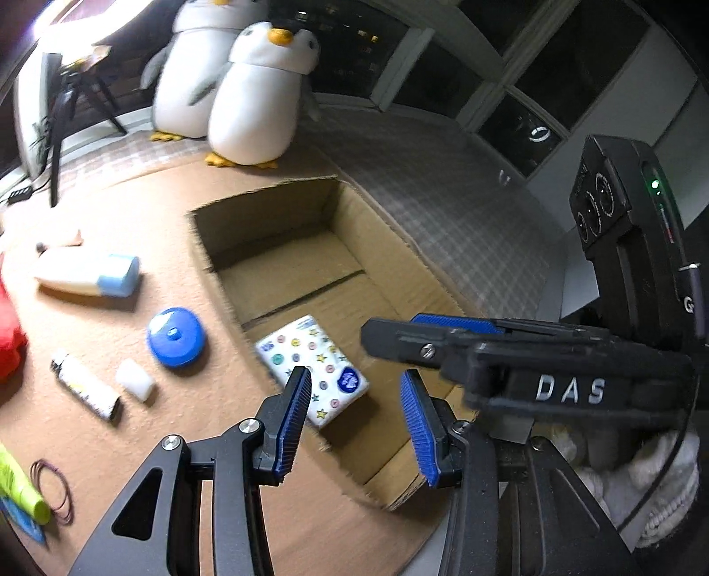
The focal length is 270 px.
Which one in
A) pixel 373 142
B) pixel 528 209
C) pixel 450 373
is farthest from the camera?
pixel 528 209

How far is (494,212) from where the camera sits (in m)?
0.601

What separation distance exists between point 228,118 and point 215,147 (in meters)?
0.051

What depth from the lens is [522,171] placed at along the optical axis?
104.0cm

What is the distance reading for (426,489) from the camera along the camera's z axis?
20.1 centimetres

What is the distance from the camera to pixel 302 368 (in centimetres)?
11.4

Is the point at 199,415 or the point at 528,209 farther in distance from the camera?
the point at 528,209

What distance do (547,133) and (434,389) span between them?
1343 mm

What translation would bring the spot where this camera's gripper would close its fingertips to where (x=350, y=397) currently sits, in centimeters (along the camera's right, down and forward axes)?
(-0.4, 3.3, 5.6)

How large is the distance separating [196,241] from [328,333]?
0.136 metres

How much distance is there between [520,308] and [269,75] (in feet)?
1.685

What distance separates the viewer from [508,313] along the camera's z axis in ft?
1.296

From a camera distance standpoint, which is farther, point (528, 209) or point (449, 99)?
point (449, 99)

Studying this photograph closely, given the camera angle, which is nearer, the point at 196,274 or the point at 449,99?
the point at 196,274

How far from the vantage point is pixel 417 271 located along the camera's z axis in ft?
0.843

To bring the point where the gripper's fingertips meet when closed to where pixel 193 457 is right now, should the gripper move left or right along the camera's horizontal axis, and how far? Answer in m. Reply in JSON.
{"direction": "left", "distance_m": 0.051}

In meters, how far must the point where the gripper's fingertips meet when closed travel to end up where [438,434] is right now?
0.062

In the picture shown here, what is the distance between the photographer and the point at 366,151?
18.89 inches

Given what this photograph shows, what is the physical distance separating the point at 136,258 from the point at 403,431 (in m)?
0.281

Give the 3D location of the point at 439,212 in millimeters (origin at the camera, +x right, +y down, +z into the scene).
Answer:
(153, -164, 463)

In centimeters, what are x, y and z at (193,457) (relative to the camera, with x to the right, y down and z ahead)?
(-5.1, 4.9, 6.4)

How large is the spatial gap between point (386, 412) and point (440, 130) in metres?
1.032

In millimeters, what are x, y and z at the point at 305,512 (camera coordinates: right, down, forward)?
(-37, 159, 159)

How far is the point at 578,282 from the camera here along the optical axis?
21.15 inches

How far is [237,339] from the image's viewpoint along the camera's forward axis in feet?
0.608

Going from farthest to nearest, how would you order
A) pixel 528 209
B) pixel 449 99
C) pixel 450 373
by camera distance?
pixel 449 99 → pixel 528 209 → pixel 450 373

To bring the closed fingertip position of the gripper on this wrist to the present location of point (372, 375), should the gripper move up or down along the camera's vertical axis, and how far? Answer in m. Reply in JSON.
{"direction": "down", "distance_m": 0.031}
